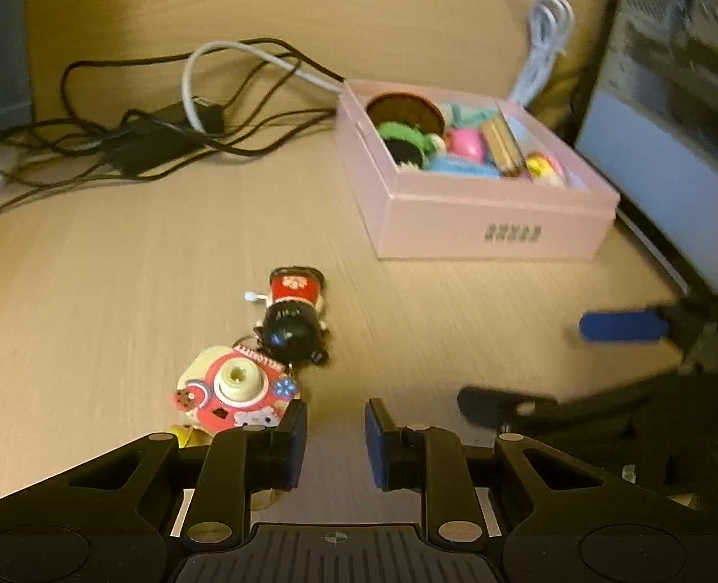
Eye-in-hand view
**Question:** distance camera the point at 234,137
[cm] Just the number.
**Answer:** 38.7

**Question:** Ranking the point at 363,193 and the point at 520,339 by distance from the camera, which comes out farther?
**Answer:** point at 363,193

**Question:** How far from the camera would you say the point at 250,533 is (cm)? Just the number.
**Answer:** 6.0

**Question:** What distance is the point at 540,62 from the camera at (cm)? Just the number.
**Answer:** 39.6

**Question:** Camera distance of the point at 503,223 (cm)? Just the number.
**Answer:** 27.9

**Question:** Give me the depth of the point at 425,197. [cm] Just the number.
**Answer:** 25.4

